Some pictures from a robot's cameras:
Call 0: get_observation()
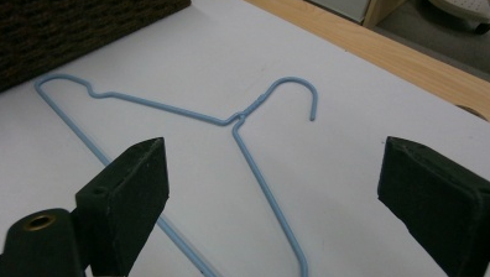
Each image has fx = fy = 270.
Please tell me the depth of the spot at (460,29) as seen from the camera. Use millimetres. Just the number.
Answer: 1338
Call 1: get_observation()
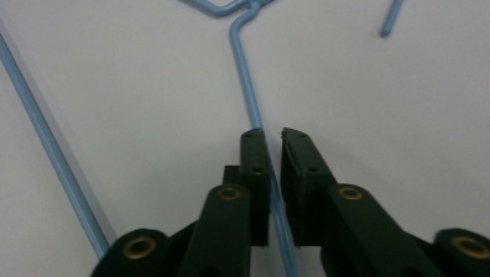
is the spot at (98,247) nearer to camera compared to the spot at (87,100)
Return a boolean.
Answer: true
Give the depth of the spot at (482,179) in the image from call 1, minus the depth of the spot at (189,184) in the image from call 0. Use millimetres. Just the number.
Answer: -111
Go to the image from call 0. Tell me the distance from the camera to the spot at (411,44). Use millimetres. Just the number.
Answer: 1276
